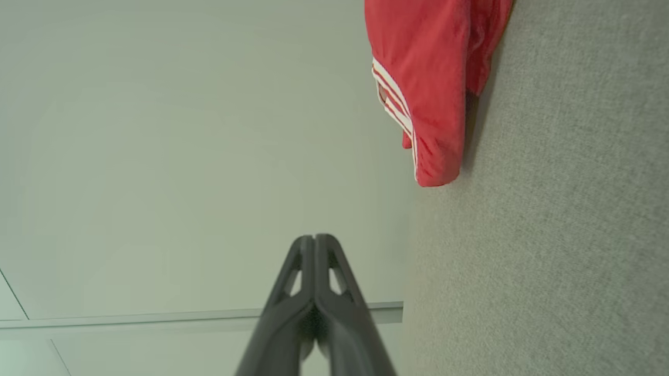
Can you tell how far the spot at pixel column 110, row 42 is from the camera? Around 0.583 meters
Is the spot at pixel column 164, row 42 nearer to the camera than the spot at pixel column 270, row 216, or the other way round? The spot at pixel column 164, row 42
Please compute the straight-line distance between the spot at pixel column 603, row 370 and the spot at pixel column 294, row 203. Around 0.629 meters
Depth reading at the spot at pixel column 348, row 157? Around 0.720 meters
